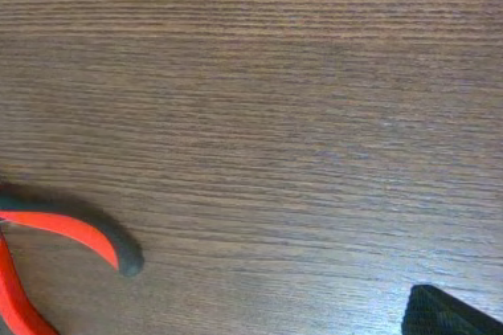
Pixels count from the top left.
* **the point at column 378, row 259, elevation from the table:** 0 mm
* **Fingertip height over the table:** 102 mm
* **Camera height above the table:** 189 mm
